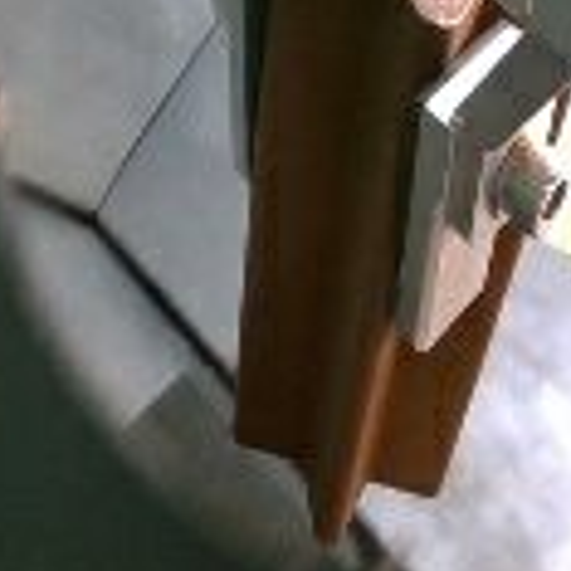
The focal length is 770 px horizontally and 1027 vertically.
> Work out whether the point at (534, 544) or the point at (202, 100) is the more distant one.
The point at (202, 100).
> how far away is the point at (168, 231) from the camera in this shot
46.0 centimeters.
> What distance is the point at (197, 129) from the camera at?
51.6 centimeters.
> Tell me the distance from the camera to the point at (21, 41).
44.0 centimeters.
